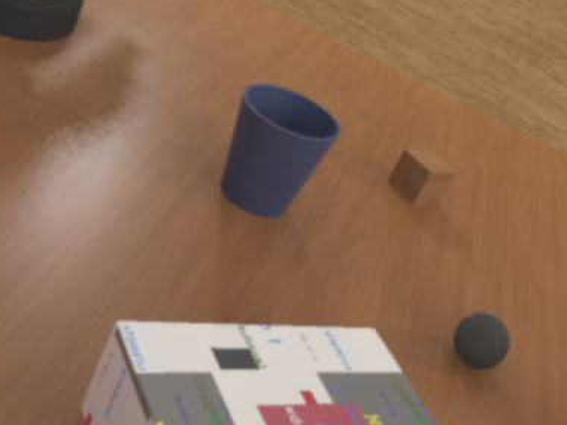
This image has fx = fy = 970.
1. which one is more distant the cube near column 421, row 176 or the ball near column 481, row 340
the cube
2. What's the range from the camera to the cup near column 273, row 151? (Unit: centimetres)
roughly 72.5 centimetres
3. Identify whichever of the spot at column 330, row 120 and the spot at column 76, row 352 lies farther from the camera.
the spot at column 330, row 120
